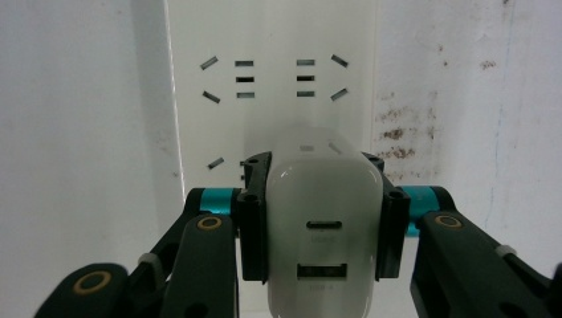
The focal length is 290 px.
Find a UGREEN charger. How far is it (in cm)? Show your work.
Position in the image: (325, 180)
Edges: (267, 223), (378, 223)
Size in the image = 378 - 267 = 111 px
True size ≈ 3.0 cm
Distance = focal length · true size / size in the image = 290 · 3.0 / 111 = 7.8 cm
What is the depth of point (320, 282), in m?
0.081
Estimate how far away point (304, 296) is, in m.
0.082
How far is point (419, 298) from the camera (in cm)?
7.1
